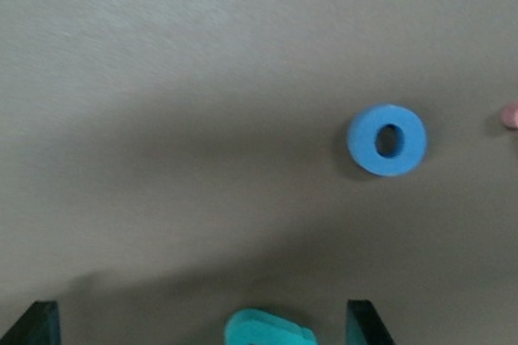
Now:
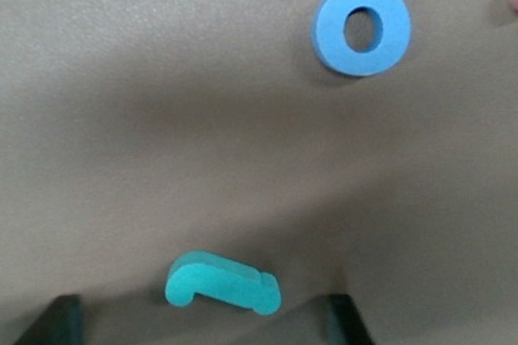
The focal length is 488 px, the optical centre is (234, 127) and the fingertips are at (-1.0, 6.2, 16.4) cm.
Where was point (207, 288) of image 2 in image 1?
[259, 341]
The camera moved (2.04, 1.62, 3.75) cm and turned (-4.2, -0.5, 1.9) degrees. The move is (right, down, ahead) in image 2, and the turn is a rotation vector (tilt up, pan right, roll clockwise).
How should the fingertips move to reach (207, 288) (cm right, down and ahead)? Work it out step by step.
Match in image 1: (259, 341)
Lens distortion: small
Corrected for the turn = (259, 341) rotated by (4.2, 0.5, -1.9) degrees = (269, 299)
Disparity in x = 269 - 207 = 62 px
Pixels from centre = 269 - 234 = 35 px
Depth = (focal length · move right - pixels from centre · move ahead) / disparity = (488 · 2.04 - 35 · 3.75) / 62 = (995.52 - 131.25) / 62 = 864.27 / 62 = 13.9 cm
Right of the camera = (x - centre x) · depth / focal length = (207 - 234) · 13.9 / 488 = -0.8 cm
Down from the camera = (y - centre y) · depth / focal length = (288 - 127) · 13.9 / 488 = 4.6 cm
Offset = (right, down, depth) - fingertips = (-0.8, 4.6, 13.9) - (-1.0, 6.2, 16.4) = (0.2, -1.6, -2.5) cm
Would closing now pinch that exact spot? maybe
